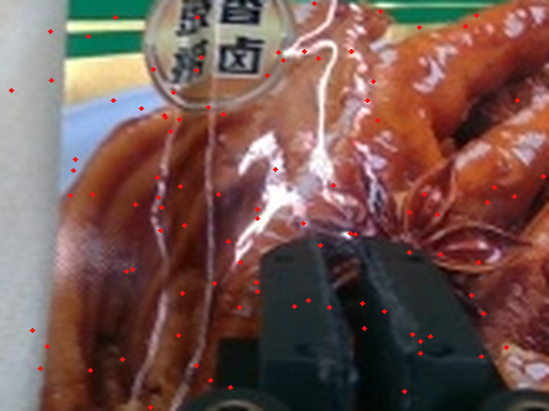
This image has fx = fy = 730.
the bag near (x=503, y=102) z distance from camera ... 118 mm
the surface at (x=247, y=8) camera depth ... 126 mm
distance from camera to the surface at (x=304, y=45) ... 123 mm
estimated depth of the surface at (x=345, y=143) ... 117 mm
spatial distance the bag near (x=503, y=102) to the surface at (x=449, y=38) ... 14 mm
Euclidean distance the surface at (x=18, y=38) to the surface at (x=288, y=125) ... 57 mm
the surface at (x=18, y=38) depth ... 139 mm
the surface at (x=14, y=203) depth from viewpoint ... 128 mm
